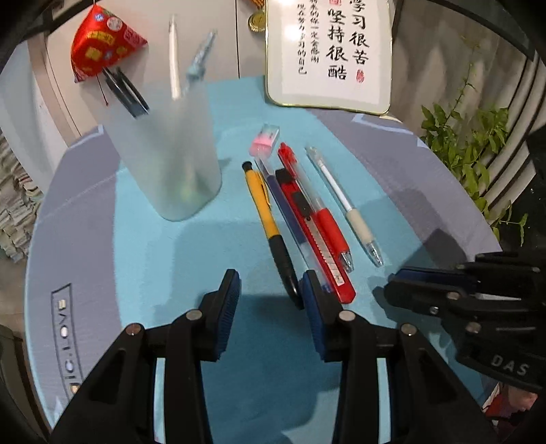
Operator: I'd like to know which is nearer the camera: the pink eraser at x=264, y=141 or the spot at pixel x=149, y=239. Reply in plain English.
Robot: The spot at pixel x=149, y=239 sits closer.
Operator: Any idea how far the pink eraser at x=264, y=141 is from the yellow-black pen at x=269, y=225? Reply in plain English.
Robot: roughly 9.4 cm
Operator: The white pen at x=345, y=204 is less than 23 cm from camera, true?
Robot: yep
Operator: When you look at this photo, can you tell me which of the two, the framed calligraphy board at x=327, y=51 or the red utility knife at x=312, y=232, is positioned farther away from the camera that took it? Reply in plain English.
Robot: The framed calligraphy board is the farther one.
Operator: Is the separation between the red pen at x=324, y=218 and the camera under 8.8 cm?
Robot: nope
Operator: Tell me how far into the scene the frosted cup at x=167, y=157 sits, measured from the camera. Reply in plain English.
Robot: I'd estimate 10.9 cm.
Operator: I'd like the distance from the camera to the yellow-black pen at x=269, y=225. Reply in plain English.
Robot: That's 15.0 cm.
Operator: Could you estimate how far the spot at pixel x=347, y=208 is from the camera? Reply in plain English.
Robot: I'd estimate 16.2 cm.
